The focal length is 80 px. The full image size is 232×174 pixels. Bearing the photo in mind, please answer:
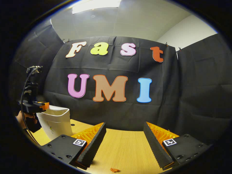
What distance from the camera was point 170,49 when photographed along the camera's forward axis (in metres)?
0.866

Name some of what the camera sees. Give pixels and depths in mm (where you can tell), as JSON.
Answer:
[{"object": "garbage bin", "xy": [55, 123]}, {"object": "table", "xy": [125, 150], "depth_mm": 359}]

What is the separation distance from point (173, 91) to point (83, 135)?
3.075 ft

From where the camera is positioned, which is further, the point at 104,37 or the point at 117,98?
the point at 104,37

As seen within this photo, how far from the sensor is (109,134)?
1.894 feet

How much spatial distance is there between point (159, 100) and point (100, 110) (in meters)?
0.636

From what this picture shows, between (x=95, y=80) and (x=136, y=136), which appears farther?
(x=95, y=80)

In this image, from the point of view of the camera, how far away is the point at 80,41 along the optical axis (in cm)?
107.1

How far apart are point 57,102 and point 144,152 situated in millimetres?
1099

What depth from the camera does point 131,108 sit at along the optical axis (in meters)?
0.773

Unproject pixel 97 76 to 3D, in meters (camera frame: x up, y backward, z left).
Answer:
(0.129, -0.862, 0.207)

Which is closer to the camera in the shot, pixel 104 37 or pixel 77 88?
pixel 77 88

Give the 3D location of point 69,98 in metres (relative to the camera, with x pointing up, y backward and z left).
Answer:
(-0.144, -0.823, 0.563)

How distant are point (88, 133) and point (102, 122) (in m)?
0.775

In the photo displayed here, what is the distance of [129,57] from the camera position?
0.898 m

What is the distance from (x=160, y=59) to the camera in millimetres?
851

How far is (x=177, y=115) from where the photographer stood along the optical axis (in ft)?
2.168

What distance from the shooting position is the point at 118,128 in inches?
29.57
